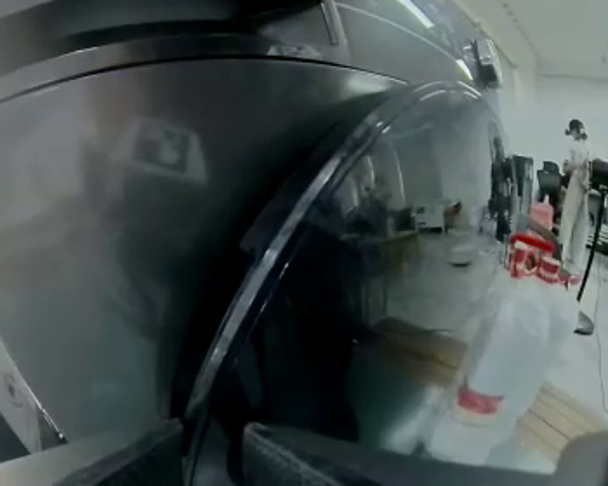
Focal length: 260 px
[request] Need the camera-distance difference: the surface at (223,151) minus the washing machine at (92,174).
a: 3.6 cm
b: 7.5 cm
[reply] a
[request] Need depth of the surface at (127,422) from the camera.
a: 5.2 cm
b: 11.3 cm
[reply] b
[request] Which has more distance from the camera: the surface at (211,216) or the surface at (146,181)?
a: the surface at (211,216)
b: the surface at (146,181)
[reply] a
[request] how far away is the surface at (122,309) from the camera in this shot
a: 22.2 cm
b: 10.2 cm
[reply] b
[request] Determine the distance from the surface at (211,216) to the washing machine at (92,174).
a: 14.0 cm
b: 3.8 cm
c: 5.8 cm
d: 9.0 cm
[reply] c
[request] Which is nearer to the camera, would you say: the surface at (329,96) or the surface at (172,195)?
a: the surface at (172,195)
b: the surface at (329,96)
[reply] a
